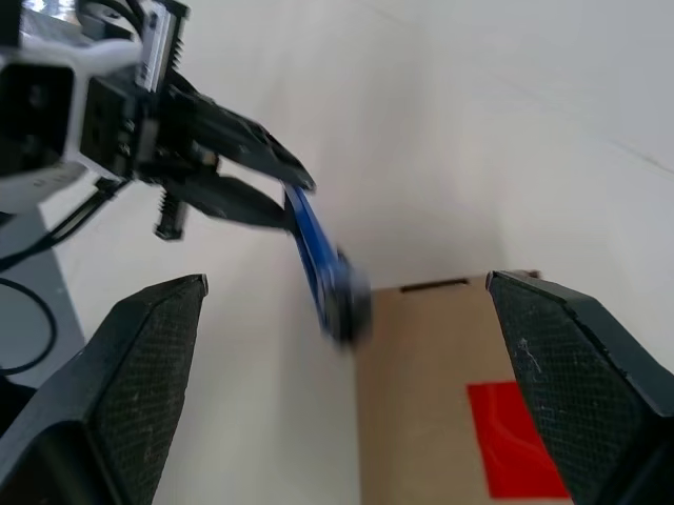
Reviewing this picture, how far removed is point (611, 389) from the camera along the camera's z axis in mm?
61

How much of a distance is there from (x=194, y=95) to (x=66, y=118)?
5.4 cm

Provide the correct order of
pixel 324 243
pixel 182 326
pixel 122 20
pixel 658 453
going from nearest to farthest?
pixel 658 453 < pixel 182 326 < pixel 324 243 < pixel 122 20

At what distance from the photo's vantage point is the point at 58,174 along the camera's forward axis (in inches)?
7.62

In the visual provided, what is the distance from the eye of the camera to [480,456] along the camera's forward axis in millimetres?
166

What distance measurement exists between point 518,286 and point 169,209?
0.166 m

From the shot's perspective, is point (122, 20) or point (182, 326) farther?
point (122, 20)

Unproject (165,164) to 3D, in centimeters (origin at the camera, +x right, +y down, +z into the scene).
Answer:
(-7.4, -3.9, 18.6)

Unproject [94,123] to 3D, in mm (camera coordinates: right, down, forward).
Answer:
(-96, -52, 167)

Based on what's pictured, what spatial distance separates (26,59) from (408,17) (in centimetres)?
35.0

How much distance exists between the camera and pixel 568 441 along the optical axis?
70mm

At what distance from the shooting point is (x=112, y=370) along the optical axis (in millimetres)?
59

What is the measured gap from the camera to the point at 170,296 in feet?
0.263

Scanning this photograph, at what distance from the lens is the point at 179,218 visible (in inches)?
7.99

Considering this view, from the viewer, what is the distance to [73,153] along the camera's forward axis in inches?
6.67

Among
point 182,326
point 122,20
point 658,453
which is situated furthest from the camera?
point 122,20

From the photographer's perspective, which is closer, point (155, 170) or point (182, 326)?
point (182, 326)

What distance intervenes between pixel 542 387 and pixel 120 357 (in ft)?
0.244

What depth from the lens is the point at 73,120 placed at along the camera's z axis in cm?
16.3

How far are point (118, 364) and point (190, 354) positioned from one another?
0.031m

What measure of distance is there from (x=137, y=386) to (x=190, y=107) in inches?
5.85

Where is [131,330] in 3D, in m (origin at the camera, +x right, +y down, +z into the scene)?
(-0.032, 0.013, 0.066)

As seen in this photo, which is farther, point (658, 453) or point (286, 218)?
point (286, 218)
